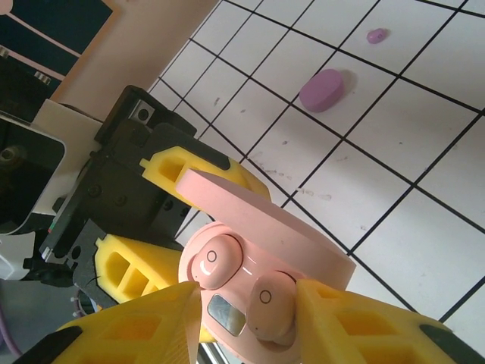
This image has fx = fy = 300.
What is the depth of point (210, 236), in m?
0.113
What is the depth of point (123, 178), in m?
0.147
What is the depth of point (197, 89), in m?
0.546
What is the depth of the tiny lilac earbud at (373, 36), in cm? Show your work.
Physical span: about 2.6 cm
Edges: (367, 40), (385, 31)
Span in pixels = sqrt((385 - 367)^2 + (40 - 31)^2) = 20 px
Depth = focal length * physical span / span in pixels = 300 * 2.6 / 20 = 39.0 cm
